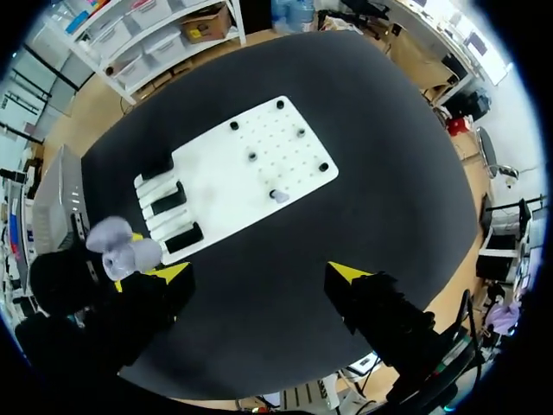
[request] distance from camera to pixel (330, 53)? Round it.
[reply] 11 inches.
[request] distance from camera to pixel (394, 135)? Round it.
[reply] 10 inches.
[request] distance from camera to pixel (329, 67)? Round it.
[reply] 11 inches.
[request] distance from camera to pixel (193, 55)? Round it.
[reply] 48 inches.
